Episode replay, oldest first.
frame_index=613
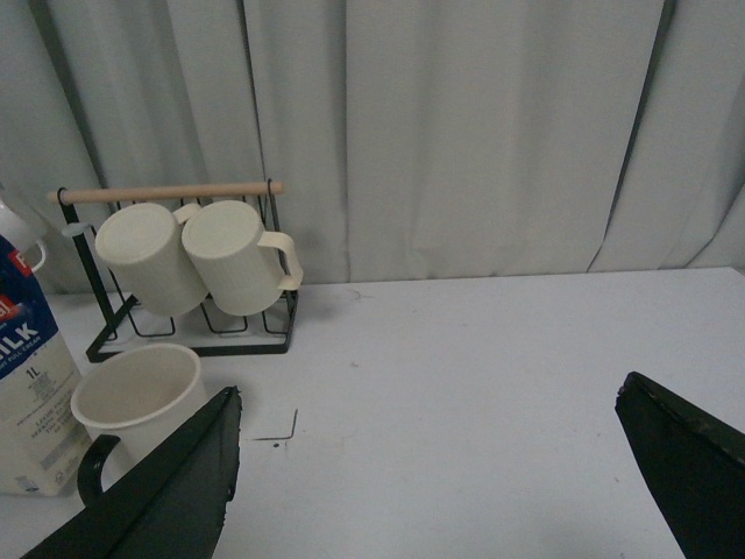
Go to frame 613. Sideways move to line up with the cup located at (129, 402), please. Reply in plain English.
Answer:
The off-center distance of the cup located at (129, 402) from the gripper centerline is 8.6 inches left.
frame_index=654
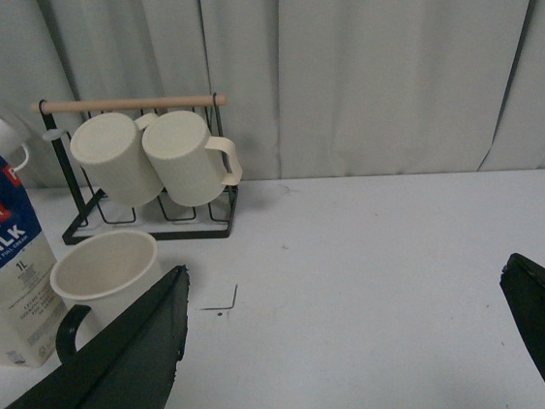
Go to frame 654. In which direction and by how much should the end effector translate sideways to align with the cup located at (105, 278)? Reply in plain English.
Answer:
The horizontal offset in the image from the tool tip to the cup located at (105, 278) is 8.4 inches left.
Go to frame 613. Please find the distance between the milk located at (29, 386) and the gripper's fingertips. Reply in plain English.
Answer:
The milk located at (29, 386) sits 13.3 inches from the gripper's fingertips.
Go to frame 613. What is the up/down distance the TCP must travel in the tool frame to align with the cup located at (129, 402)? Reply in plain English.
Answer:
Viewed through the wrist-mounted camera, the cup located at (129, 402) is displaced vertically from the gripper's boresight by 8.6 inches down.
